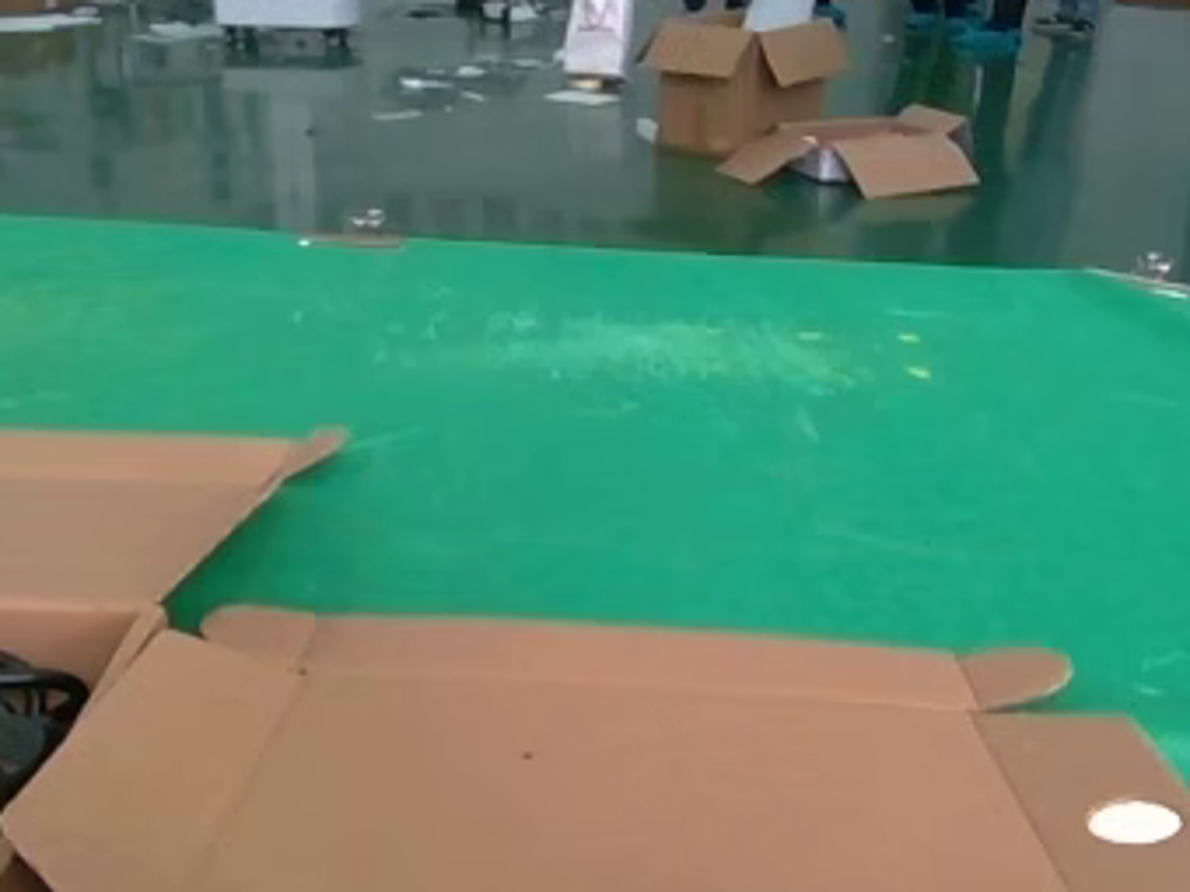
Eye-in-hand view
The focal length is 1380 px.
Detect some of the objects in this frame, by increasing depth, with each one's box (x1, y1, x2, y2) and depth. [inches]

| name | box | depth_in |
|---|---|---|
| open brown cardboard box | [721, 105, 980, 199] | 134.2 |
| open brown cardboard box | [648, 10, 847, 157] | 138.6 |

